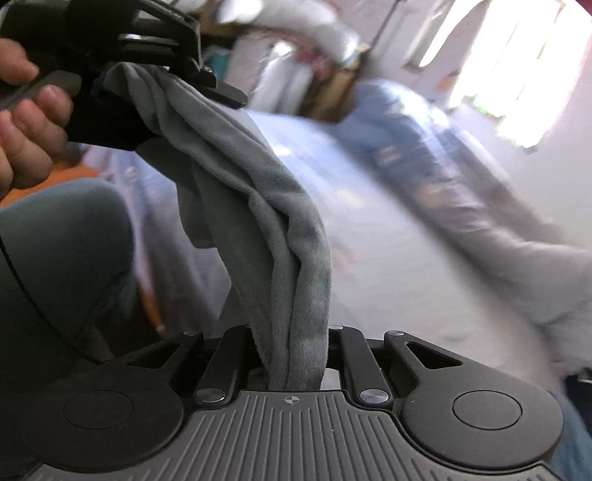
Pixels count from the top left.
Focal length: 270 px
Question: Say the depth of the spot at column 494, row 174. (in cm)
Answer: 80.8 cm.

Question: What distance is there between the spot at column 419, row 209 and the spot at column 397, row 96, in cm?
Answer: 51.2 cm.

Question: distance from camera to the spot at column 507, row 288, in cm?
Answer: 69.6 cm.

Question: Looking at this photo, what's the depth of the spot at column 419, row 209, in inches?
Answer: 32.8 in.

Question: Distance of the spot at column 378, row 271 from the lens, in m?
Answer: 0.558 m.

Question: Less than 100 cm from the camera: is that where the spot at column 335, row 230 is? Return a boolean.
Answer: True

